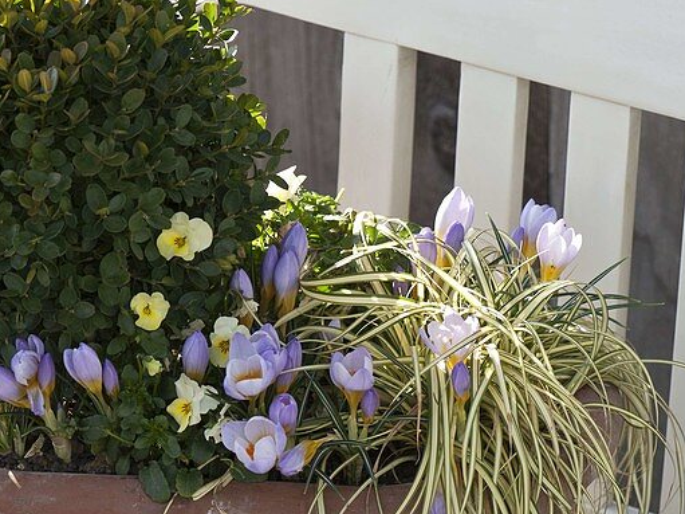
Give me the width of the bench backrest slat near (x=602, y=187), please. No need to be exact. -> around 5 cm
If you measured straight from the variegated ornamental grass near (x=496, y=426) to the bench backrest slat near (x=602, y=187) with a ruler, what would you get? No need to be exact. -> around 32 cm
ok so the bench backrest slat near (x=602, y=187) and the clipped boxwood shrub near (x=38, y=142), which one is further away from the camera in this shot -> the bench backrest slat
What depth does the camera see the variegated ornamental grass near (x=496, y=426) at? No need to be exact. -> around 154 cm
